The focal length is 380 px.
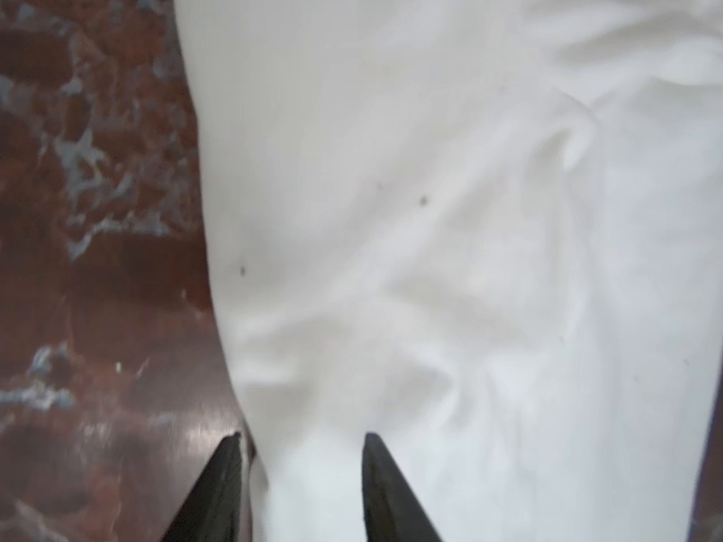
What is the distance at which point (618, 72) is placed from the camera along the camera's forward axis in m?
0.137

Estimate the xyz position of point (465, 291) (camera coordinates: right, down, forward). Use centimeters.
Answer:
(3.3, 0.6, 13.6)

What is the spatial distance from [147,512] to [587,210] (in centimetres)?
18.2

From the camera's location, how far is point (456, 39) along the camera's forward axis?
0.117m

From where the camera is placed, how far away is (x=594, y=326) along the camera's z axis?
6.48 inches

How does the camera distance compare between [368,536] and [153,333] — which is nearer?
[368,536]

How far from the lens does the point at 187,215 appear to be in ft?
0.354

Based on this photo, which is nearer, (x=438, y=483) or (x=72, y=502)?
(x=72, y=502)

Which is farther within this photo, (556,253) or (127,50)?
(556,253)

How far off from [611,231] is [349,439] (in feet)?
0.389

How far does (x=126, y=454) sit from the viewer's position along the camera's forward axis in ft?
0.395

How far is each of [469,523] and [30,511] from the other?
0.156 m

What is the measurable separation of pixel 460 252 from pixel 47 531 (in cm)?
16.1

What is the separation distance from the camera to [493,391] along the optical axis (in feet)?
0.493

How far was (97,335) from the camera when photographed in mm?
107

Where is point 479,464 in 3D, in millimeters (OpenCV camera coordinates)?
(42, 67, 157)

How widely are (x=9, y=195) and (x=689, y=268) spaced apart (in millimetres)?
246

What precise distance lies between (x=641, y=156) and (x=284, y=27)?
0.433ft

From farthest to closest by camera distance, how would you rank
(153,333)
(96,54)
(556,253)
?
1. (556,253)
2. (153,333)
3. (96,54)

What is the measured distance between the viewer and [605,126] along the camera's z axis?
5.55 inches

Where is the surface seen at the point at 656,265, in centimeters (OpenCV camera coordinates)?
(11.4, -0.3, 17.2)

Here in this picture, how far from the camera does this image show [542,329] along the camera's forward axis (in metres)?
0.152

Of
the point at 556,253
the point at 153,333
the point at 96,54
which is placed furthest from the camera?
the point at 556,253
